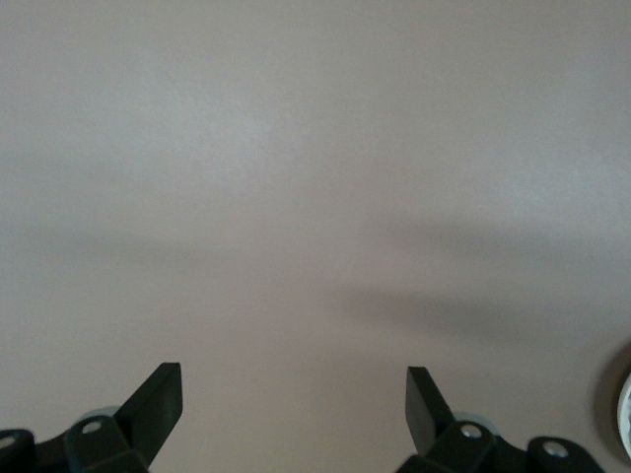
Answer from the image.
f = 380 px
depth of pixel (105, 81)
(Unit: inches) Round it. Roughly 17 in.
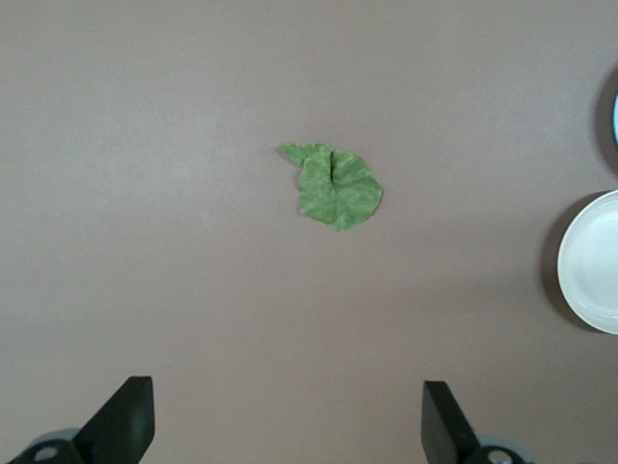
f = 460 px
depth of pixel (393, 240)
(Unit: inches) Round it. Roughly 25 in.
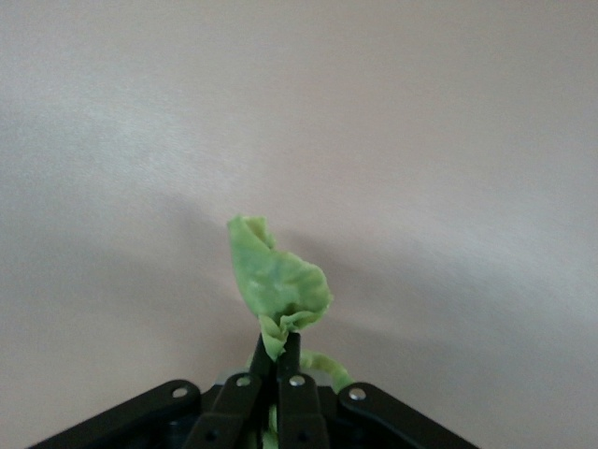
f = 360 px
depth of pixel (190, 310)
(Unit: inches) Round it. Roughly 9 in.
